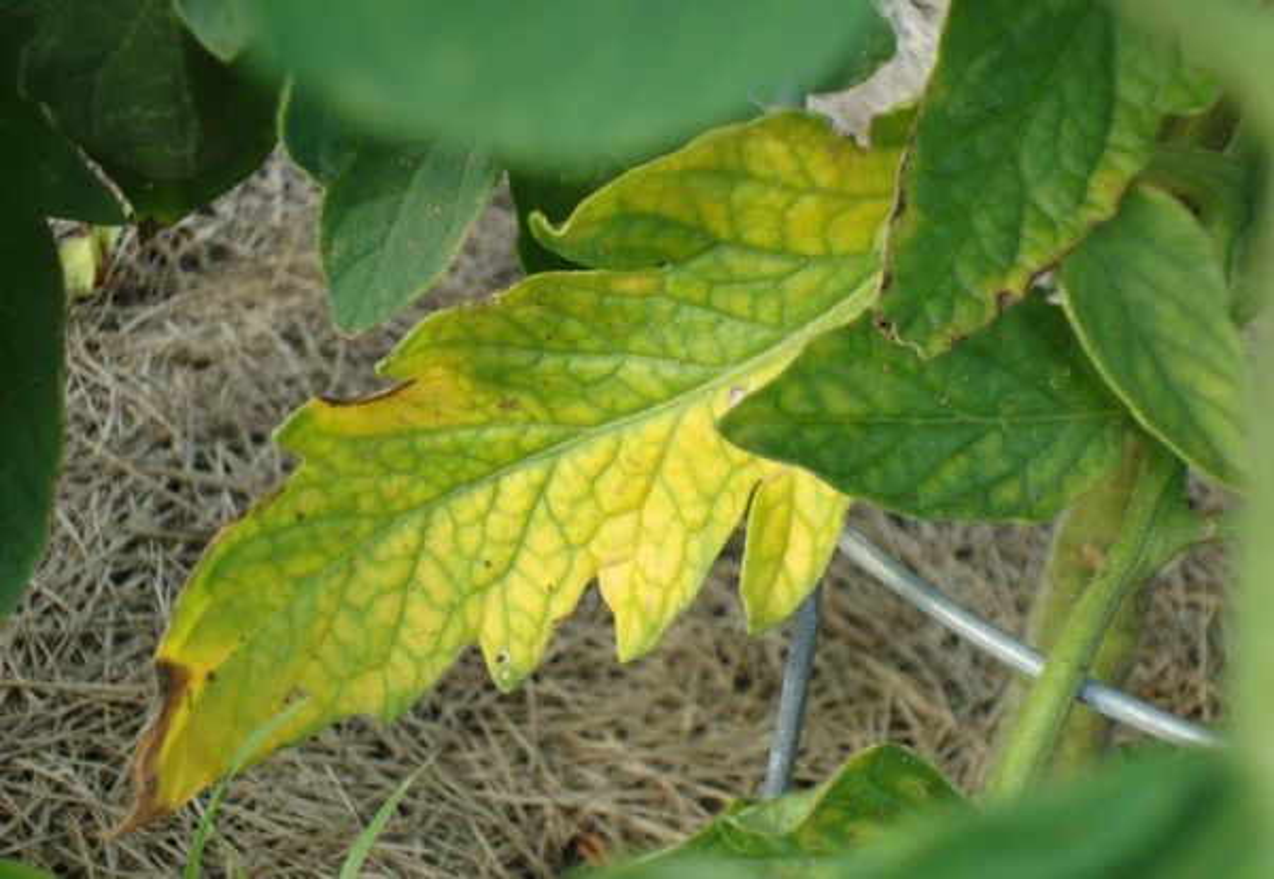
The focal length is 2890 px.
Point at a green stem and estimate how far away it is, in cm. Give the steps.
Pixel: (1090, 625)
Edges: (1005, 795), (1171, 459)
Span in the image = sqrt((1171 - 1005)^2 + (795 - 459)^2) = 375 px
Real span: about 5.0 cm
Distance from the camera = focal length * real span / span in the image = 2890 * 5.0 / 375 = 38.5 cm
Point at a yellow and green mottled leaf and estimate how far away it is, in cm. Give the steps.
Pixel: (540, 457)
Edges: (132, 820), (903, 126)
Span in the image = sqrt((903 - 132)^2 + (820 - 126)^2) = 1037 px
Real span: about 14.6 cm
Distance from the camera = focal length * real span / span in the image = 2890 * 14.6 / 1037 = 40.7 cm
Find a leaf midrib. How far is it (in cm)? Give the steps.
Pixel: (576, 440)
Edges: (194, 625), (875, 281)
Span in the image = sqrt((875 - 194)^2 + (625 - 281)^2) = 763 px
Real span: about 10.8 cm
Distance from the camera = focal length * real span / span in the image = 2890 * 10.8 / 763 = 40.9 cm
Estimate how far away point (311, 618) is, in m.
0.405
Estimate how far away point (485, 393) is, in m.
0.408
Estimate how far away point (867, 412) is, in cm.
38.2
